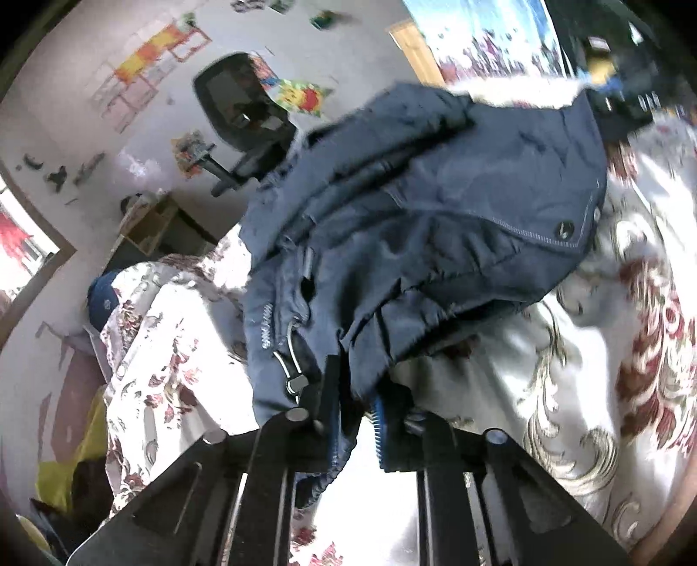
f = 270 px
Judge whether the spot at (181, 161) lies more than 77 cm away from the camera. Answer yes or no.
yes
The spot at (464, 266) is how far from the camera? Give it in centimeters. Just the number.
15.2
Nearer to camera: the spot at (267, 355), or the spot at (235, 83)?
spot at (267, 355)
The spot at (167, 179) — depth? Give it in centimeters. Just the number.
146.6
From where this photo was taken, how far away is the spot at (561, 281)? Give it in centimeters. Just the number.
14.6
Guess how far the spot at (187, 335) is from the lens. Give it in centimeters. Just the number.
27.9
